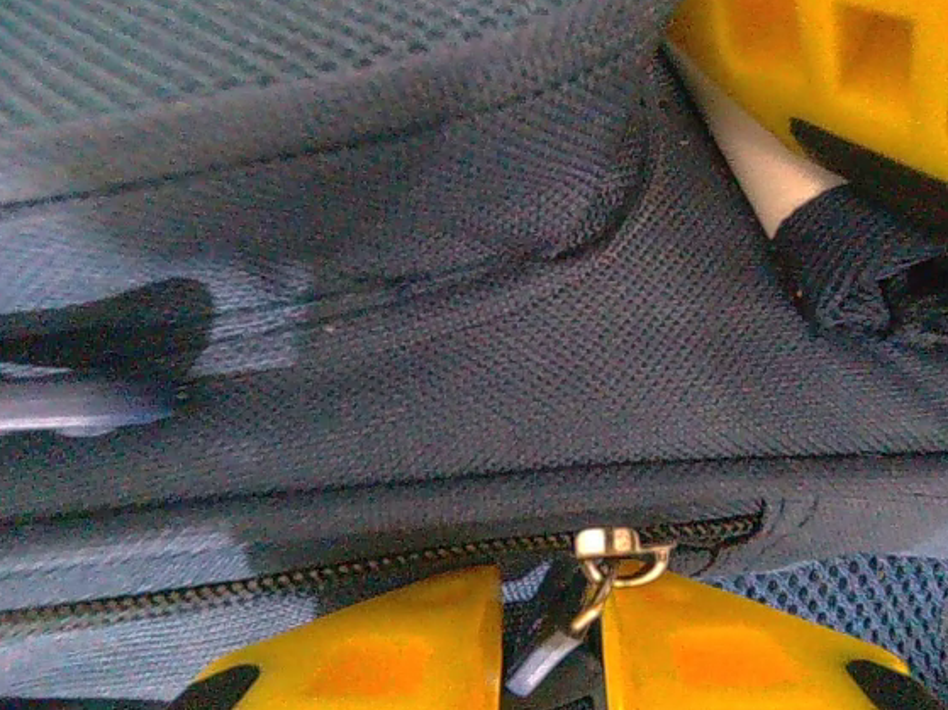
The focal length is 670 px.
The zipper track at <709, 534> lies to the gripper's right.
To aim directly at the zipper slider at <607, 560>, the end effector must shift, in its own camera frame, up.
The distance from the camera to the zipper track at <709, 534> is 8 cm.
